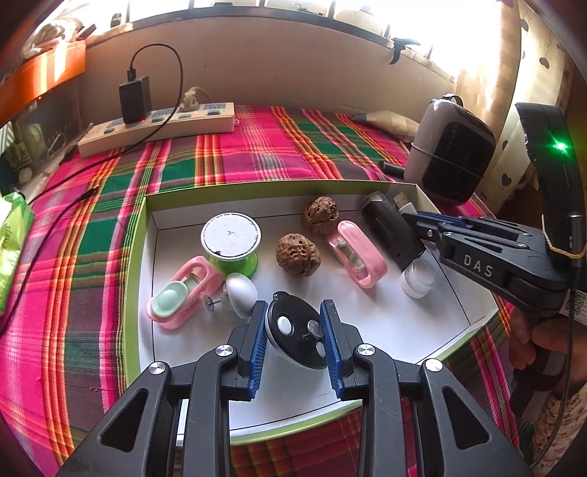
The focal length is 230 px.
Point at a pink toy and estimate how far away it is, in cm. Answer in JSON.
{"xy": [363, 262], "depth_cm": 14.1}
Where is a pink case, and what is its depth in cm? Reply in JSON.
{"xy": [204, 270], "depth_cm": 11.8}
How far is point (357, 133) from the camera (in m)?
0.360
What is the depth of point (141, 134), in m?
0.227
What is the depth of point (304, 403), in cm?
10.1
